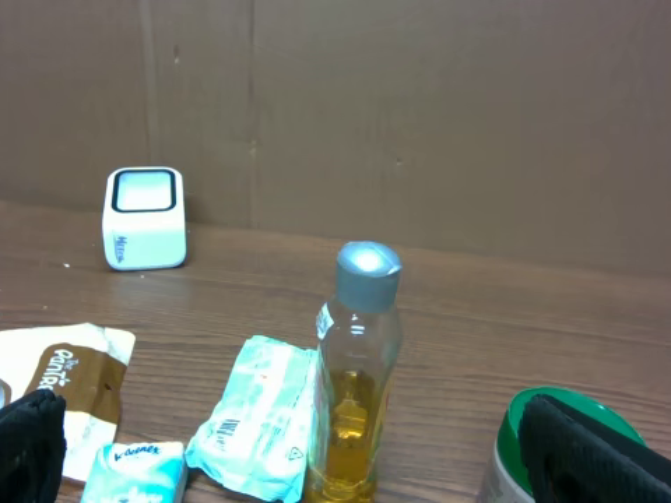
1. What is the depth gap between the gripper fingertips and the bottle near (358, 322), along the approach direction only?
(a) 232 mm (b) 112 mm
b
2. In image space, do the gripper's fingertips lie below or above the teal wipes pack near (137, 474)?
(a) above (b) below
a
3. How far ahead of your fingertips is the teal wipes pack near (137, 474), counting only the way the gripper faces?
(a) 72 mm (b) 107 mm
b
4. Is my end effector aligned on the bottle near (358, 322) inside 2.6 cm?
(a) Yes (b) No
b
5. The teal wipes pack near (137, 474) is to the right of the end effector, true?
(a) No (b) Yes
a
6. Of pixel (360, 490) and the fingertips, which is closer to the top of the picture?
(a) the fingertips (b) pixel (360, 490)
a
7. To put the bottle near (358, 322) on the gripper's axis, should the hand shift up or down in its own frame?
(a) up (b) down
b
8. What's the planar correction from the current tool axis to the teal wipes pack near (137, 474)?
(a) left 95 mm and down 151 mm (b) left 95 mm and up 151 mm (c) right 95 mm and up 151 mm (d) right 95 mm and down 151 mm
a
